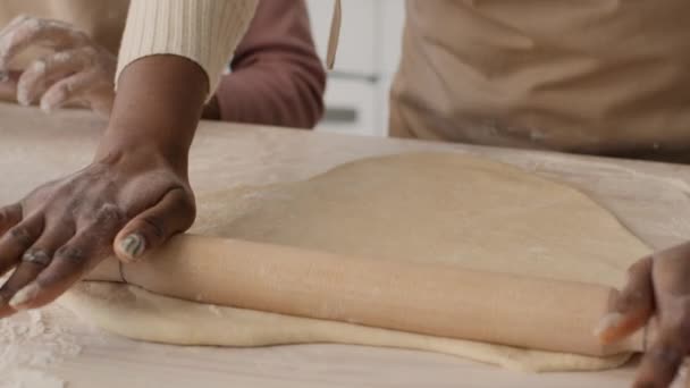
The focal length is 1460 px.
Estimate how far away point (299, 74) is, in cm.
179.3
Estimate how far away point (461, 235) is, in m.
1.212
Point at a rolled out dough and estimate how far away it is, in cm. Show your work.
Location: (389, 230)
Edge pixels: (62, 298), (616, 221)
Span in pixels = √((616 − 62)² + (298 − 221)²) = 559 px
True span ≈ 46.8 cm
Depth = focal length × true span / span in pixels = 1460 × 46.8 / 559 = 122.2 cm
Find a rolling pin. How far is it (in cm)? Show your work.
Location: (383, 294)
Edge pixels: (97, 271), (641, 339)
Span in pixels = √((641 − 97)² + (339 − 271)²) = 548 px
True span ≈ 40.6 cm
Depth = focal length × true span / span in pixels = 1460 × 40.6 / 548 = 108.2 cm
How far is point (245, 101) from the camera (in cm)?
171.7
